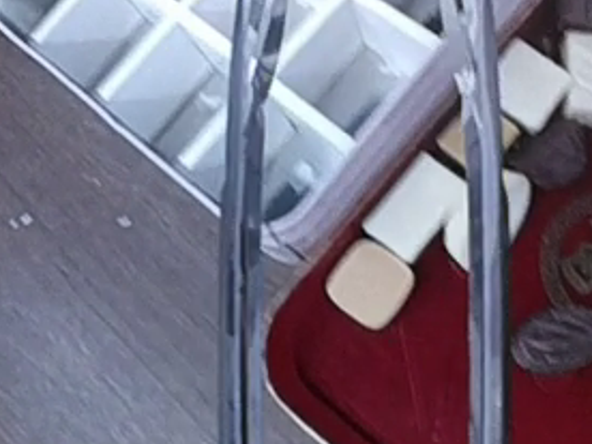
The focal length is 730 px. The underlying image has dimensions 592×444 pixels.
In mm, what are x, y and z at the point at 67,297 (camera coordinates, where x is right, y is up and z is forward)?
(-99, -31, 303)

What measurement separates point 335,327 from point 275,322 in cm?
2.6

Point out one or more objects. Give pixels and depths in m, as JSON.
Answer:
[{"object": "white divided box", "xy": [112, 5], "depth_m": 0.288}]

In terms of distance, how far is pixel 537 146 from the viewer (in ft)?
0.818

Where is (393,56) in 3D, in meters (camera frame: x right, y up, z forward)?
(0.036, 0.063, 0.269)

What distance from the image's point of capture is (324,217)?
0.245 meters

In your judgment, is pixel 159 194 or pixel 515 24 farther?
pixel 159 194

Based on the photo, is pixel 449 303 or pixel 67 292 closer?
pixel 449 303

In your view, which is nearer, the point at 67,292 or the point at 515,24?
the point at 515,24

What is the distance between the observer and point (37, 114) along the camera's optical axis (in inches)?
12.84

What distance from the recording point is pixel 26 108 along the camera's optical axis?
12.94 inches

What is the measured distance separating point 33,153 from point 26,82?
3.8cm

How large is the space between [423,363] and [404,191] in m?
0.063

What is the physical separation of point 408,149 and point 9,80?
0.199 meters

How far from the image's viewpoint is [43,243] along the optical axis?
0.311 meters

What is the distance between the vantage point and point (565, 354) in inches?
9.35

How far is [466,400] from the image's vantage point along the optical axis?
25.5 cm

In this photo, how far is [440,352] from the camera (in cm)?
26.1
